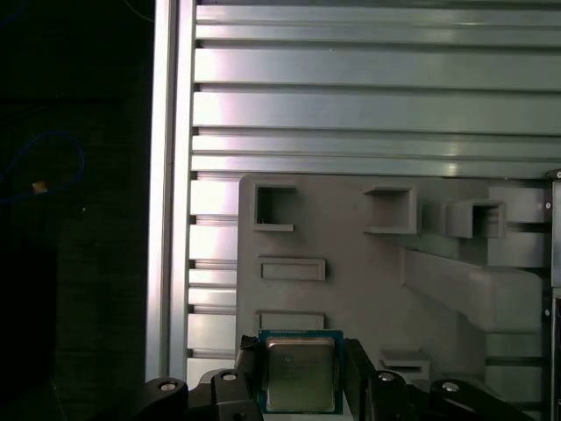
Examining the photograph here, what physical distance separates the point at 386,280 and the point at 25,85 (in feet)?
4.565

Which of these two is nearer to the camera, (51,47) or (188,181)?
(188,181)

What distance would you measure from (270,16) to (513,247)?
30.1 centimetres

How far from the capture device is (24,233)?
45.88 inches

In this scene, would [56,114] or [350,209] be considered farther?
[56,114]

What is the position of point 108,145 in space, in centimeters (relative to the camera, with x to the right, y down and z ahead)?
(-58.5, -23.6, 116.7)

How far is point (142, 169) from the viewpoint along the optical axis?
3.817 feet

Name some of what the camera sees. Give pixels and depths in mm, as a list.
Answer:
- grey fixture plate (350, 264): 300 mm

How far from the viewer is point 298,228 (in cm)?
30.1

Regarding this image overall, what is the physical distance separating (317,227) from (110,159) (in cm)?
107.8

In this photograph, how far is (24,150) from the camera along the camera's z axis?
1.169 meters

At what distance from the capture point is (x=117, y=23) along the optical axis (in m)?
1.171

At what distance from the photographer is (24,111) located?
1171mm

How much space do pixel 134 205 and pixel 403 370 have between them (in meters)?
1.073

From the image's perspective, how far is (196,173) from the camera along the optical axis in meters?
0.315

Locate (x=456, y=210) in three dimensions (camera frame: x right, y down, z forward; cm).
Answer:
(14.2, -0.4, 27.9)

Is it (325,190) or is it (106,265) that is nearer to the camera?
(325,190)

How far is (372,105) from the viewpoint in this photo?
1.012 feet
